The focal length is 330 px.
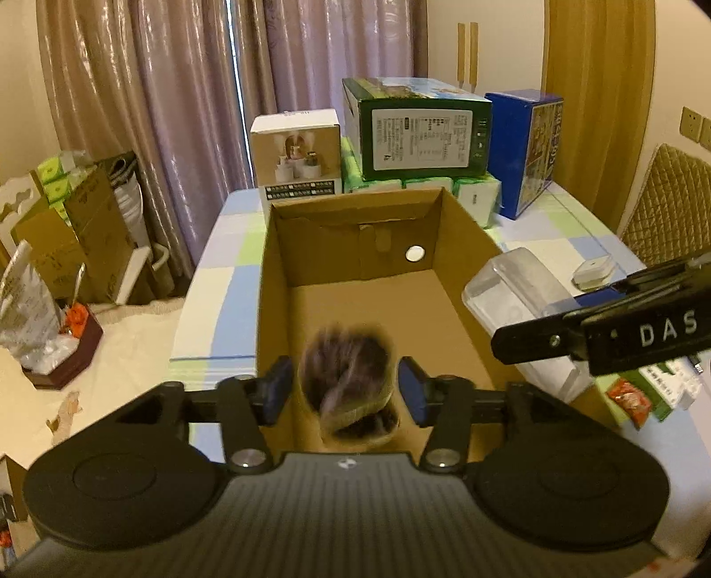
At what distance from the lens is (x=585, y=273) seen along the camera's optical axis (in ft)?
1.294

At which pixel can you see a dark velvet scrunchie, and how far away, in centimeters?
(349, 378), 13.7 centimeters

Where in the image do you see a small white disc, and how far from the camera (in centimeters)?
(415, 254), 44.8 centimeters

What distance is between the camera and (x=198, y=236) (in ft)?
5.218

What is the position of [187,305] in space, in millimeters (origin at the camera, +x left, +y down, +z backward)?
(227, 33, -435)

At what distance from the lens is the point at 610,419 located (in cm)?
14.6

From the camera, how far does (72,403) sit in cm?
57.8

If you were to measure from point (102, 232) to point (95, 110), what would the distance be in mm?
787

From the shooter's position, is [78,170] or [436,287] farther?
[78,170]

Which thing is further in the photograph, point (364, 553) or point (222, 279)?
point (222, 279)

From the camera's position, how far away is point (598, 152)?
70.9 centimetres

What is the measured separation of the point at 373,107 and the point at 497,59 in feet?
2.159

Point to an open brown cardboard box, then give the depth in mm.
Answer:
(373, 284), 449 mm

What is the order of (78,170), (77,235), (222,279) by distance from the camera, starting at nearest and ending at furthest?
(222,279)
(77,235)
(78,170)

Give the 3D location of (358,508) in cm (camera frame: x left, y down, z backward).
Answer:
(-0.2, 3.9, -4.7)

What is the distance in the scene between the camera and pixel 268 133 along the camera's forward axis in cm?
44.3

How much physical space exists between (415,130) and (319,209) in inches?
7.56

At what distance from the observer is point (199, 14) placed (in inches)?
36.45

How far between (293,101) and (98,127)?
1003mm

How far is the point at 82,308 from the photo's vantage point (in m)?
0.735
